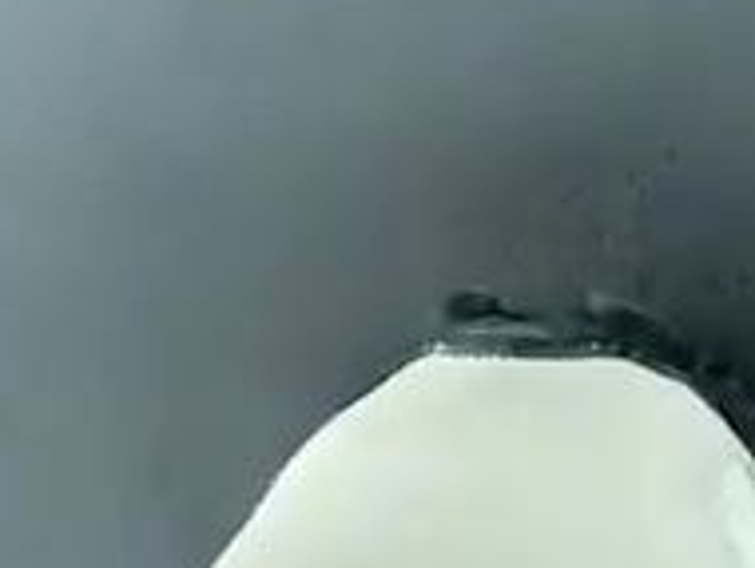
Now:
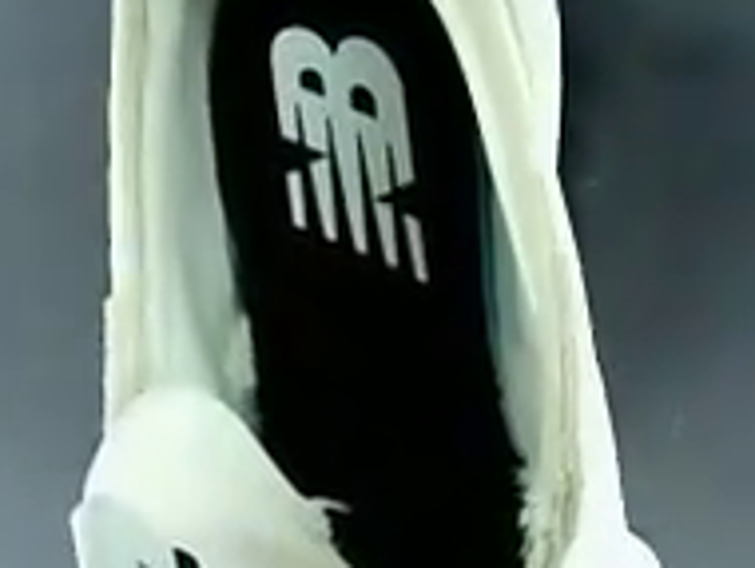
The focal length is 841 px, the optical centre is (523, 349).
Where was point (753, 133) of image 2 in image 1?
out of view
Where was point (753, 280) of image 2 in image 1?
out of view
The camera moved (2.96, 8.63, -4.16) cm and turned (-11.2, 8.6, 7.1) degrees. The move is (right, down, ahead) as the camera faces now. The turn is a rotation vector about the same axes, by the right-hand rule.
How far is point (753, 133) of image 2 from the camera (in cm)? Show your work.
Same point in image 1: out of view, so can't triangulate
Depth by eye ~ 21.2 cm
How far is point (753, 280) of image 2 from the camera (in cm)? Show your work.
Same point in image 1: out of view, so can't triangulate
Depth by eye ~ 21.9 cm
